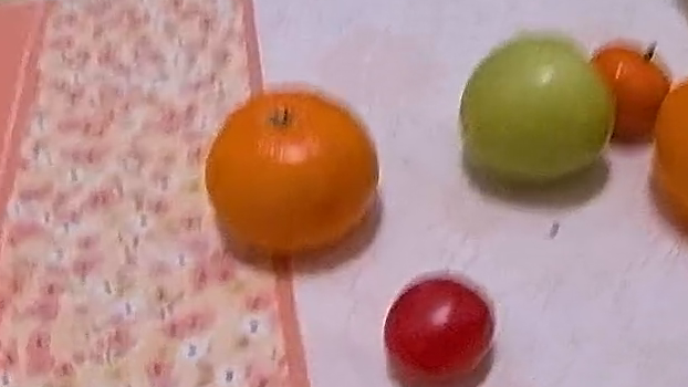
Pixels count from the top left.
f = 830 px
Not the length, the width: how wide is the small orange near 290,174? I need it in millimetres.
57
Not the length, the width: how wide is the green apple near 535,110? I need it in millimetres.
54
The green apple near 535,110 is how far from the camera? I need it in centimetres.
27.8
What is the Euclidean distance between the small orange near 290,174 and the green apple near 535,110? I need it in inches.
3.4
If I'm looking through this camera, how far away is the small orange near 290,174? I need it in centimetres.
25.9
